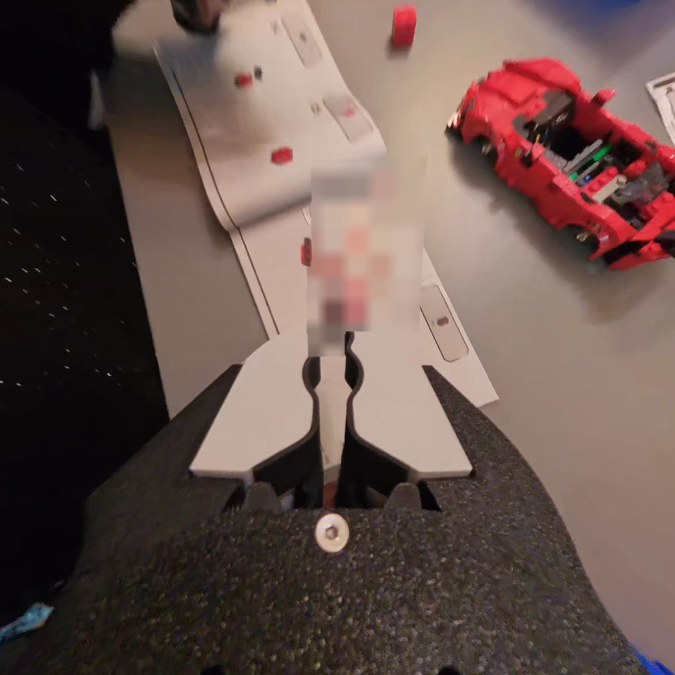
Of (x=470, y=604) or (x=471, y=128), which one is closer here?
(x=470, y=604)

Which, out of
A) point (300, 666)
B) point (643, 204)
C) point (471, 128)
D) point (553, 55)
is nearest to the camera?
point (300, 666)

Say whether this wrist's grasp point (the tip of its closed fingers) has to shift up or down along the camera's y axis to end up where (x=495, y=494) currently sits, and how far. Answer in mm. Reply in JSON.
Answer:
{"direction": "down", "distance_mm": 42}

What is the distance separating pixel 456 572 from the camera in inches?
1.79

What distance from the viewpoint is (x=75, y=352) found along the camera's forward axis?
0.184 metres

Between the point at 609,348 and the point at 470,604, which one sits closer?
the point at 470,604

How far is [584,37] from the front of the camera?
218 mm

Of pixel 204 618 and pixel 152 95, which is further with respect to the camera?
pixel 152 95

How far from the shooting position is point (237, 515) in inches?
2.06

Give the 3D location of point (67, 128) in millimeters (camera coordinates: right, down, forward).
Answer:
(-212, -164, 223)

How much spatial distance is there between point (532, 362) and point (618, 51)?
24.9 centimetres

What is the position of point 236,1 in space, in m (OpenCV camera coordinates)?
(-0.086, -0.289, 0.243)

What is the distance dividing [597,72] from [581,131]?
6.7 centimetres

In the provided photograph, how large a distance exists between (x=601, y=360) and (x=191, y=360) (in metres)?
0.276

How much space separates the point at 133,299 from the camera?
0.213 metres

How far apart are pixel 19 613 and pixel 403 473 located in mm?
344

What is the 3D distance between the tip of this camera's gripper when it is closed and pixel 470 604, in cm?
11.5

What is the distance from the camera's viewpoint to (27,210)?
18.5 centimetres

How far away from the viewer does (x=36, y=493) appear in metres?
0.172

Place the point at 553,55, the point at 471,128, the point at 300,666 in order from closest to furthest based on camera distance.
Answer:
the point at 300,666, the point at 471,128, the point at 553,55

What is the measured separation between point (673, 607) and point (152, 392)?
1.142 feet

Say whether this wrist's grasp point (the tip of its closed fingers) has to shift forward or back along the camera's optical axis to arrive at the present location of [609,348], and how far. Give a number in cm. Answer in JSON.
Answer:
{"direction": "forward", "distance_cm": 4.0}

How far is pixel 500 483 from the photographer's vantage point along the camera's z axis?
0.062m

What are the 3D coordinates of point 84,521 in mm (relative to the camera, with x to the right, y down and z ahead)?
(-176, 128, 197)

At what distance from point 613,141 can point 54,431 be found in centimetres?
39.9

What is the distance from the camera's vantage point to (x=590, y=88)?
8.33 inches

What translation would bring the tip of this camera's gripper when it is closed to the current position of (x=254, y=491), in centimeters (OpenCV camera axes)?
(-1.5, 4.1, -8.5)
